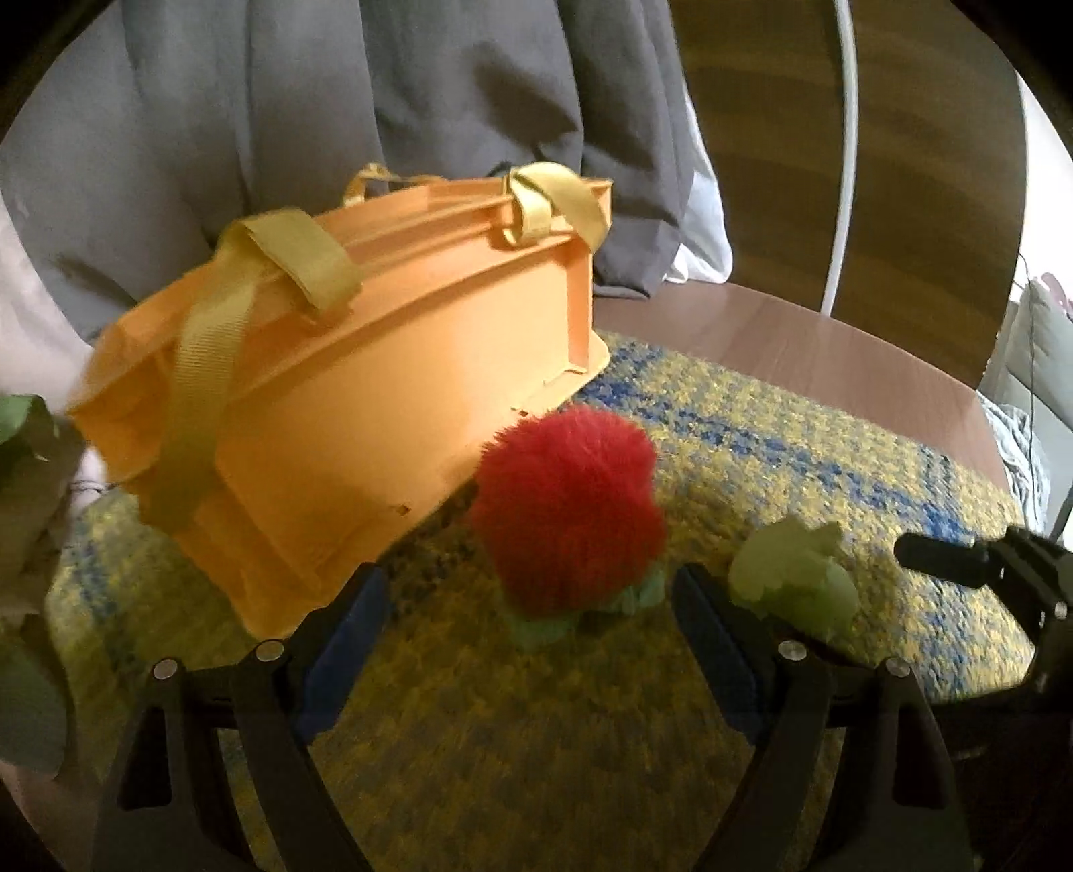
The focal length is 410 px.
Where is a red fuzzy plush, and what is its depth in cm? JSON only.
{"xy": [568, 522], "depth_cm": 12.7}
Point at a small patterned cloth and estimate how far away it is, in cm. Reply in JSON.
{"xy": [590, 752], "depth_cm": 12.1}
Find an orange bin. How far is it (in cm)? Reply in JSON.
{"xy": [359, 410], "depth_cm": 15.7}
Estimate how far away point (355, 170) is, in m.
0.26
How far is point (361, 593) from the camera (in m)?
0.09
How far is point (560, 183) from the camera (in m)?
0.16
